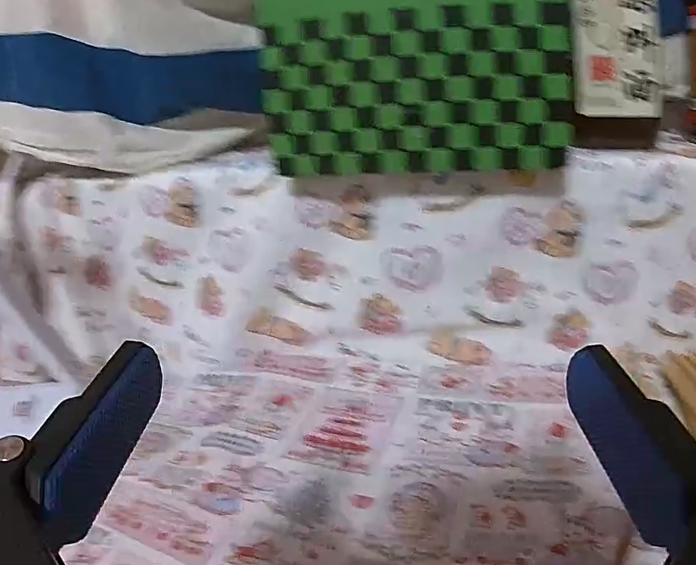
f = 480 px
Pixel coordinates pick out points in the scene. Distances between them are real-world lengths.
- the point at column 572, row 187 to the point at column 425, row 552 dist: 21 cm
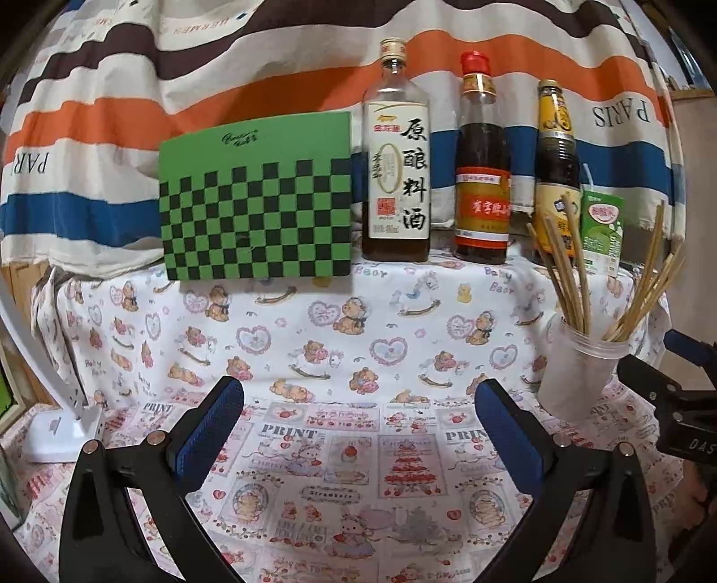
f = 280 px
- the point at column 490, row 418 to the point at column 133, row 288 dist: 34 cm
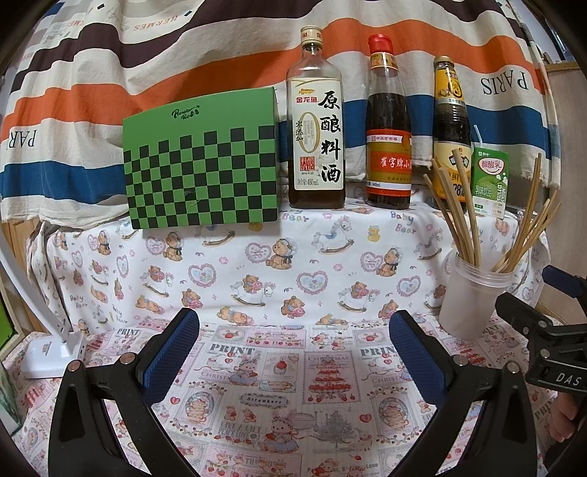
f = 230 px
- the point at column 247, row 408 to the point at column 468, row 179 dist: 37 cm
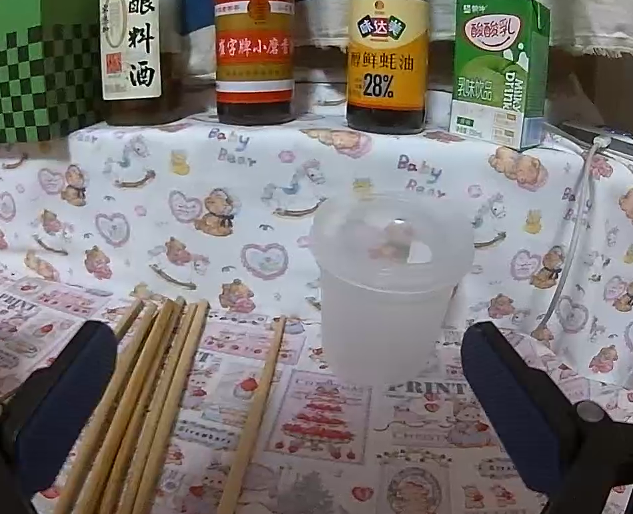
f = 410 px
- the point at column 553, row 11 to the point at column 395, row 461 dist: 33 cm
